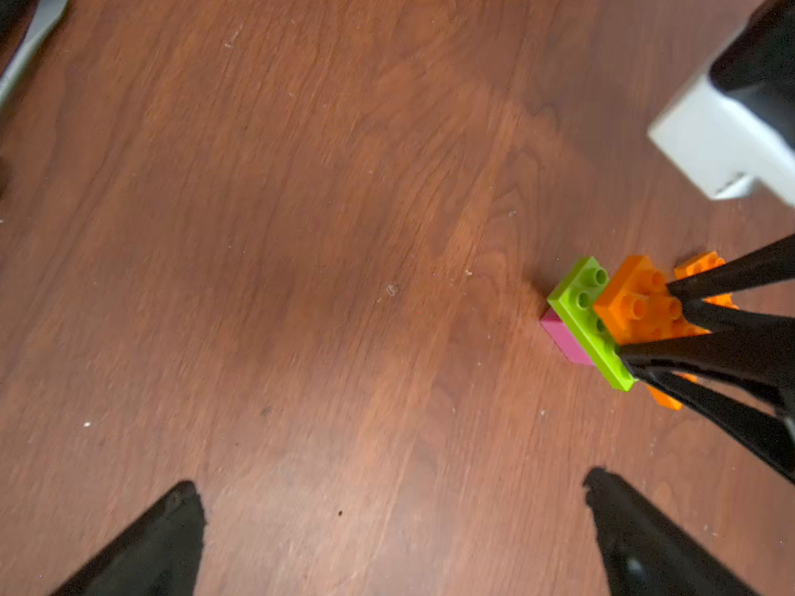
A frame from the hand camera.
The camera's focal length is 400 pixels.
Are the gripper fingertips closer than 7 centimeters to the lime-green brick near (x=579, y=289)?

no

